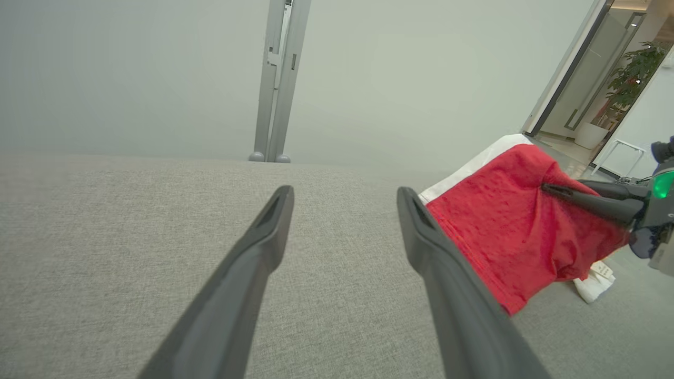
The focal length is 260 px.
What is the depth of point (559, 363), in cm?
22.2
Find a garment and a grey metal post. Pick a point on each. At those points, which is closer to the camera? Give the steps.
Garment: pixel (516, 231), depth ≈ 27.0 cm
Grey metal post: pixel (276, 79), depth ≈ 62.2 cm
Depths: 27.0 < 62.2
Closer to the camera: garment
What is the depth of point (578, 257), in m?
0.241
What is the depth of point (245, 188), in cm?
32.1
